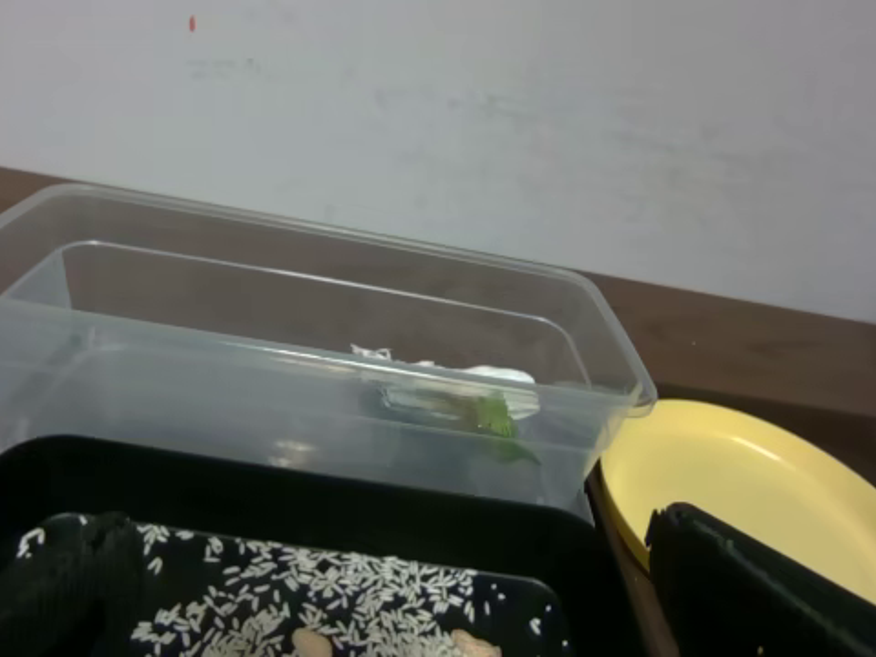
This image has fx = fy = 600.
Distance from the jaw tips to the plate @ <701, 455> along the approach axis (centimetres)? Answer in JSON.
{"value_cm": 23.9}
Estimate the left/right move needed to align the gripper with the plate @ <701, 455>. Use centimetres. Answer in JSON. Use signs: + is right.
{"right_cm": 20.3}
